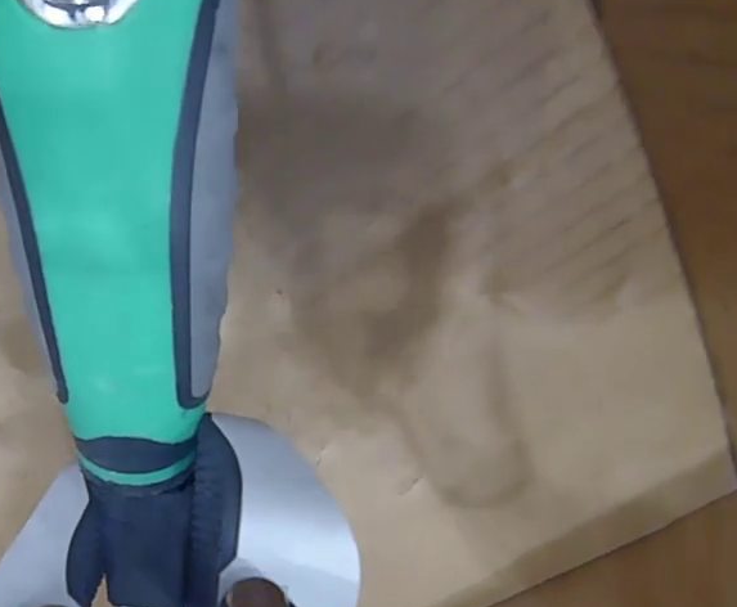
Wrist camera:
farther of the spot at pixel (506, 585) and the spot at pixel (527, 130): the spot at pixel (506, 585)
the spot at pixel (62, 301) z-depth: 6.6 cm
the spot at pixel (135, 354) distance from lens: 7.2 cm
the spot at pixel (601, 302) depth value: 16.1 cm
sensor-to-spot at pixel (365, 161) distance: 13.4 cm
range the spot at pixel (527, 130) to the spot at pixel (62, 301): 10.3 cm
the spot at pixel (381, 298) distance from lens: 14.7 cm
